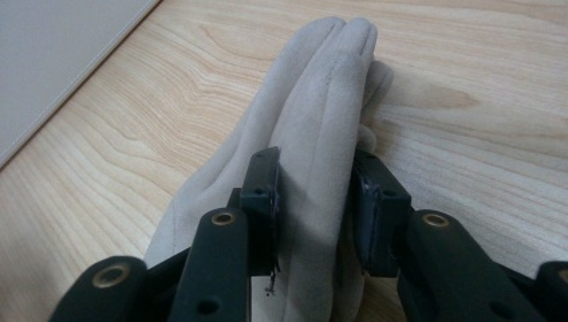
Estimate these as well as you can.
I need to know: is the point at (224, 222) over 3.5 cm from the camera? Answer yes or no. Yes.
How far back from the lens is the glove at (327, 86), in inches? 3.4
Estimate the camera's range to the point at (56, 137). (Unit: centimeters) 21.8
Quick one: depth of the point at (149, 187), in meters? 0.162
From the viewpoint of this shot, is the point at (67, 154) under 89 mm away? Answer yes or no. No.
